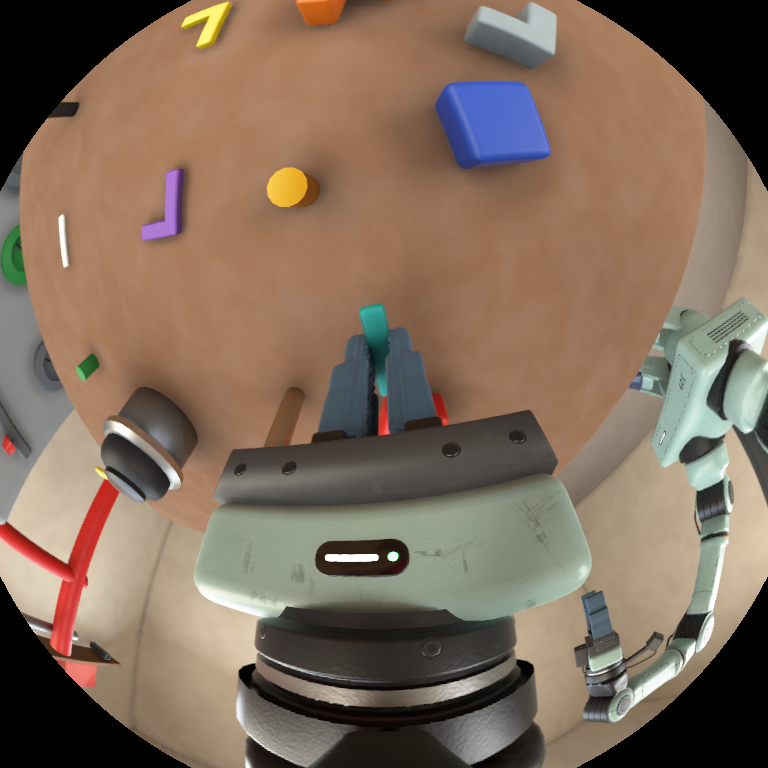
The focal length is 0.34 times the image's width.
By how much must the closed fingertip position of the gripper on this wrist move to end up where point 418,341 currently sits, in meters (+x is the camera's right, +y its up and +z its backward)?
(0.027, 0.012, -0.034)

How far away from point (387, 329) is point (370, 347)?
14 mm

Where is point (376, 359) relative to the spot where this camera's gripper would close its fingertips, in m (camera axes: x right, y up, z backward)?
(-0.003, -0.005, 0.004)

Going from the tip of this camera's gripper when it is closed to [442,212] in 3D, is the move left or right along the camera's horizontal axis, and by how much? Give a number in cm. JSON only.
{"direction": "right", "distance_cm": 3.7}

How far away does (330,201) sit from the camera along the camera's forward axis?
0.126 meters

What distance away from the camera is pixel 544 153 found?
0.077 m

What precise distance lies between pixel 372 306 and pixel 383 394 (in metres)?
0.058

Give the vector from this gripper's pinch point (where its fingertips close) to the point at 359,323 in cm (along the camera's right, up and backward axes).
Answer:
(-1.6, 2.3, -2.4)

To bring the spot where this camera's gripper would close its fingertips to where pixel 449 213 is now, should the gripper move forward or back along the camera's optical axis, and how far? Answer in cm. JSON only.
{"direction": "back", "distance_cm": 2.2}

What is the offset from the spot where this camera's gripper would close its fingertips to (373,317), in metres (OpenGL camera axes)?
(-0.004, 0.016, 0.020)

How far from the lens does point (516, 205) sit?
12.3cm

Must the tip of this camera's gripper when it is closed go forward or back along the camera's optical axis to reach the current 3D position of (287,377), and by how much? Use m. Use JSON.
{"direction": "forward", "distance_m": 0.052}

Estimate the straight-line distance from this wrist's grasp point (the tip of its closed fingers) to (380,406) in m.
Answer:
0.082

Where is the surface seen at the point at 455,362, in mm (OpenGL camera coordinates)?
(56, 17, -197)

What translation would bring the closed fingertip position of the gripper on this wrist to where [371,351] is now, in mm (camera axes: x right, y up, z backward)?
(-6, -1, 7)

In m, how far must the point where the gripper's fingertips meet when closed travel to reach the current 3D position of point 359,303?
0.041

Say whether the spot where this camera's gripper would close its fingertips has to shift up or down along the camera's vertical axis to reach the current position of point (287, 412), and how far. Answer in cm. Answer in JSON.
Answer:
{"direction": "down", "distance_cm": 4.1}

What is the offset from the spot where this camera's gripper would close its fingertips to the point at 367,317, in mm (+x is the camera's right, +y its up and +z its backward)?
(-7, 16, 20)

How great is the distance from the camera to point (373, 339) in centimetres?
14.1
